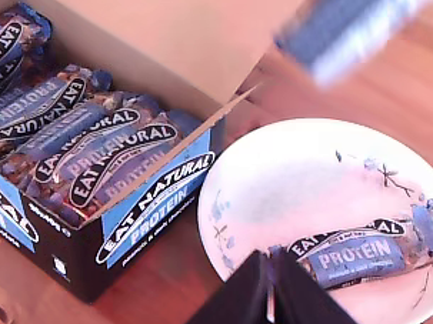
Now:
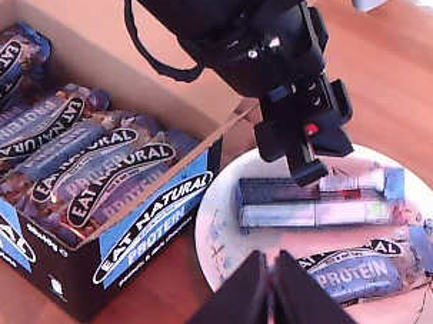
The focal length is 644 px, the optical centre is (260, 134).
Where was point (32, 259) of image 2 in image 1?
[34, 238]
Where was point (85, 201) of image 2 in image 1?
[87, 182]
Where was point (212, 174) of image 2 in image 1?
[214, 155]
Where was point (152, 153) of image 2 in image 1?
[154, 133]
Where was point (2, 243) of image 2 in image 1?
[4, 223]
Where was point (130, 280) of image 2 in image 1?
[133, 260]
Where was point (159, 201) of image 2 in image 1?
[161, 182]
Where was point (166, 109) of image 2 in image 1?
[168, 89]
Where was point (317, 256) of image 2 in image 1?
[320, 236]
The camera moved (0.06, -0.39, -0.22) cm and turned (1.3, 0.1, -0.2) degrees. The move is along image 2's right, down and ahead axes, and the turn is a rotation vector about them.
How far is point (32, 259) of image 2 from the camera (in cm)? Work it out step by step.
Same point in image 1: (34, 238)
Lens distortion: small
With the camera's turn undone = (34, 238) rotated by (-1.3, -0.1, 0.2) degrees = (31, 252)
Shift in y = 252 - 259 = -7 px, too small to triangulate
Estimated depth ≈ 42.2 cm
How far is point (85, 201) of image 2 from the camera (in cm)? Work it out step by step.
Same point in image 1: (87, 182)
Lens distortion: small
With the camera's turn undone = (87, 182) rotated by (-1.3, -0.1, 0.2) degrees = (85, 196)
Shift in y = 196 - 201 = -5 px, too small to triangulate
Estimated depth ≈ 41.8 cm
